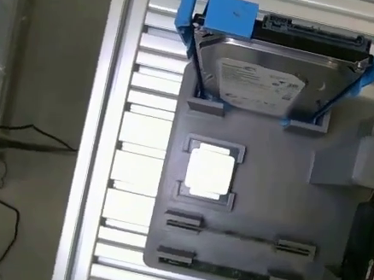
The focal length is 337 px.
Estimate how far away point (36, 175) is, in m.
1.18
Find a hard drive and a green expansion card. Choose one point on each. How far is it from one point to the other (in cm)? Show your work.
Hard drive: at (277, 76), depth ≈ 21.9 cm
Green expansion card: at (371, 249), depth ≈ 26.3 cm
Offset across the image ≈ 14.6 cm
Depth offset = 26.3 - 21.9 = 4.4 cm
Straight-line distance = sqrt(offset across the image^2 + depth offset^2) = sqrt(14.6^2 + 4.4^2) = 15.2 cm
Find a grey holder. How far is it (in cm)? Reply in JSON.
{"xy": [294, 208], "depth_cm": 33.2}
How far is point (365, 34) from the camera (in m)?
0.34
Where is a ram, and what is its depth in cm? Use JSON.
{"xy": [214, 267], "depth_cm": 33.2}
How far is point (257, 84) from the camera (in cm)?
24.2
